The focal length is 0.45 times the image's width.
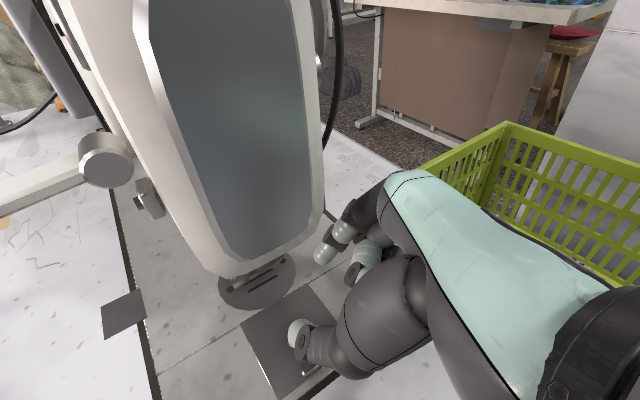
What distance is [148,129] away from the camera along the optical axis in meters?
0.085

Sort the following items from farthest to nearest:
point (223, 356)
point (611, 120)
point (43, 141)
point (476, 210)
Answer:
point (611, 120) > point (43, 141) > point (223, 356) > point (476, 210)

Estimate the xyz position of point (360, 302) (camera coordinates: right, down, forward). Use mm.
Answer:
(14, 35, 103)

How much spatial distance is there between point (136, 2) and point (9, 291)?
0.945 feet

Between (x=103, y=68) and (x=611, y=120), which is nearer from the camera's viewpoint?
(x=103, y=68)

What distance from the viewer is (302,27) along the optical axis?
95 millimetres

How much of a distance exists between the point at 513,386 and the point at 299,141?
8.9 centimetres

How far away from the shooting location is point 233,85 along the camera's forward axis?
3.41 inches

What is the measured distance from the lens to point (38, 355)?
195 mm

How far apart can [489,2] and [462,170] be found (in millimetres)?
850

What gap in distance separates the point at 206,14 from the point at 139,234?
10.09 inches

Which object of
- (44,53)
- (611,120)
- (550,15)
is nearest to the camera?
(44,53)

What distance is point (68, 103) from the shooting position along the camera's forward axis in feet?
1.316

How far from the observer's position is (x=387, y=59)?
5.685 ft

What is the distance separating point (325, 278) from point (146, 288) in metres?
0.136

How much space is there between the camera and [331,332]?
125 mm

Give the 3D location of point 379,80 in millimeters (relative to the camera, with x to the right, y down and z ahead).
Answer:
(373, -749, 1895)

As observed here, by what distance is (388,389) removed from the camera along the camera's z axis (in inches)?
6.56

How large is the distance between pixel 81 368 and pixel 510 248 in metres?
0.243

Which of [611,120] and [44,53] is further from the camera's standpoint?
[611,120]

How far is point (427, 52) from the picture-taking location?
1.501 m

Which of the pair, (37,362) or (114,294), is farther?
(114,294)

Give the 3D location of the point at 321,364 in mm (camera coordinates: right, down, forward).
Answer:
(1, 72, 133)
